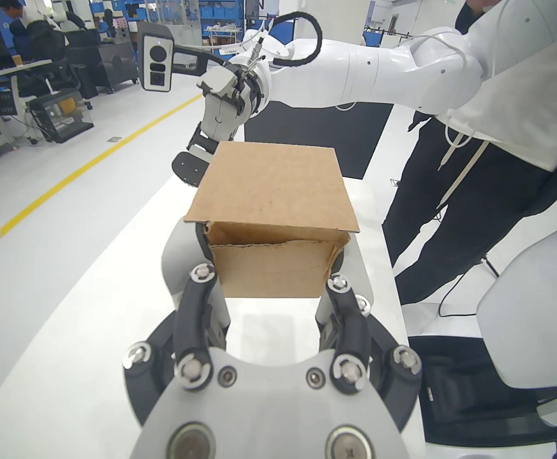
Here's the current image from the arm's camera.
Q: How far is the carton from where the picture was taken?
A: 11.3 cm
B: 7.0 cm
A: A: 11.3 cm
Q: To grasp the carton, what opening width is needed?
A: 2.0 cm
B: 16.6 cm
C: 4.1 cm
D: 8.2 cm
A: D: 8.2 cm
